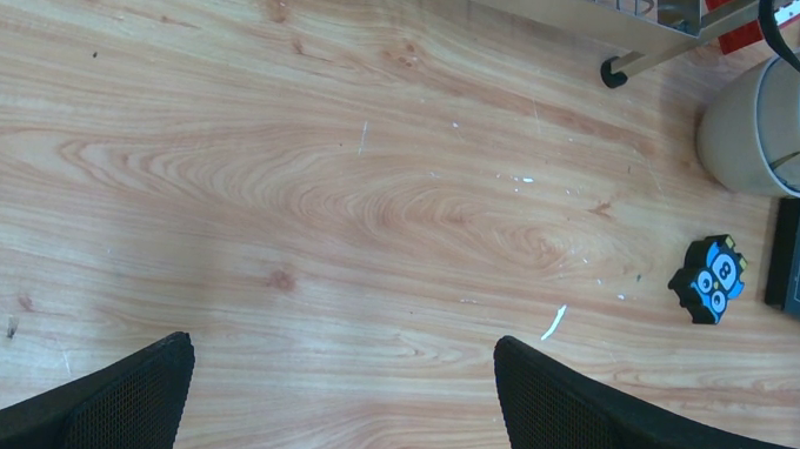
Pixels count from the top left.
| the white bowl at <797, 98> approach depth from the gripper tips | 24.9 cm |
| required lateral move for the white bowl at <797, 98> | Right |
